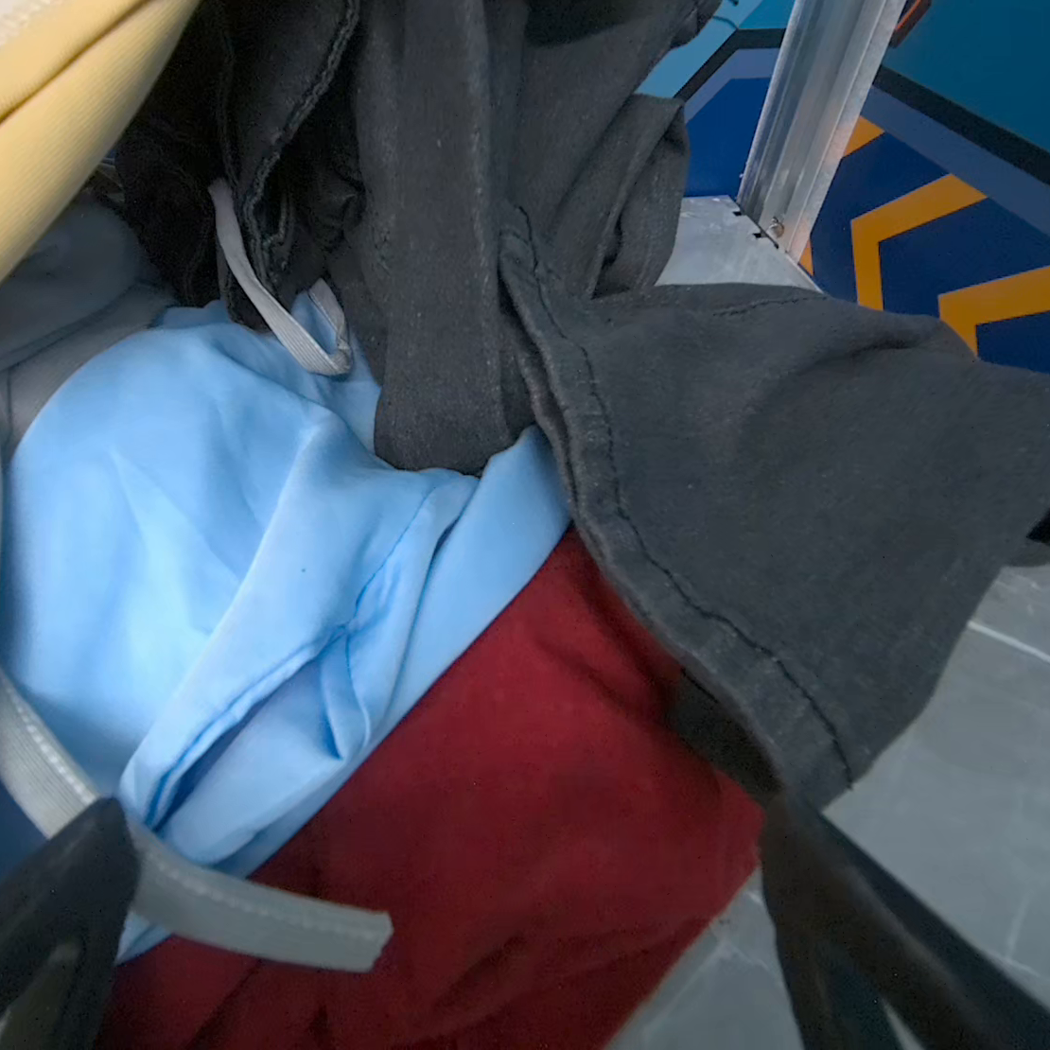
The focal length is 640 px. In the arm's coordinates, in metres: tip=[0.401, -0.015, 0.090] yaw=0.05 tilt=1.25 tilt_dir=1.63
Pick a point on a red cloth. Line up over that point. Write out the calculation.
Red cloth: at (551, 847)
Where the gripper would land: (440, 895)
Offset right in the picture ≈ 0.022 m
Offset up in the picture ≈ 0.009 m
Picture right, in the arm's axes = (cos(yaw), sin(yaw)) = (cos(0.05), sin(0.05)) = (0.999, 0.050)
Picture up, in the arm's axes = (-sin(yaw), cos(yaw)) = (-0.050, 0.999)
Move = offset right × picture right + offset up × picture up = 0.022 × (0.999, 0.050) + 0.009 × (-0.050, 0.999) = (0.022, 0.010) m
Goal = tip + move = (0.401, -0.015) + (0.022, 0.010) = (0.423, -0.005) m
Distance to move = √(0.022² + 0.010²) = 0.024 m
Already lined up (within 0.02 m)? 0.024 ≥ 0.02, so no
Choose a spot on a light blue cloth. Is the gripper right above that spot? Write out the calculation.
Light blue cloth: at (249, 586)
Where the gripper would land: (440, 895)
Offset right in the picture ≈ -0.036 m
Offset up in the picture ≈ 0.039 m
Picture right, in the arm's axes = (cos(yaw), sin(yaw)) = (cos(0.05), sin(0.05)) = (0.999, 0.050)
Picture up, in the arm's axes = (-sin(yaw), cos(yaw)) = (-0.050, 0.999)
Move = offset right × picture right + offset up × picture up = -0.036 × (0.999, 0.050) + 0.039 × (-0.050, 0.999) = (-0.038, 0.037) m
Goal = tip + move = (0.401, -0.015) + (-0.038, 0.037) = (0.363, 0.022) m
Distance to move = √((-0.038)² + 0.037²) = 0.053 m
Lined up (within 0.02 m)? 0.053 ≥ 0.02, so no
